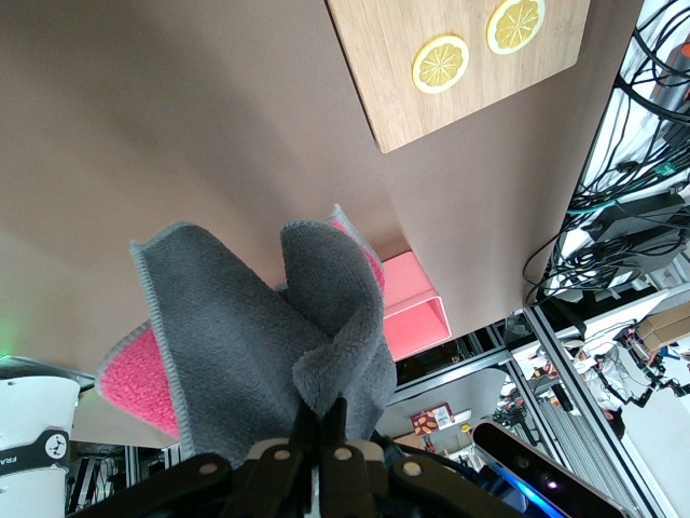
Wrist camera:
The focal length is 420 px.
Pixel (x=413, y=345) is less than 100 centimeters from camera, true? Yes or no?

Yes.

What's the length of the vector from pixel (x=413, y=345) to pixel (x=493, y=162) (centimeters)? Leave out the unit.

41

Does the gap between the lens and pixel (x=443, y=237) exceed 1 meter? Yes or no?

No.

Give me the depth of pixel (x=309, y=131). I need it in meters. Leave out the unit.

0.44

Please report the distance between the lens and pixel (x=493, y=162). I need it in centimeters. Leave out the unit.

58

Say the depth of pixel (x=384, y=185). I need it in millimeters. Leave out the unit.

554

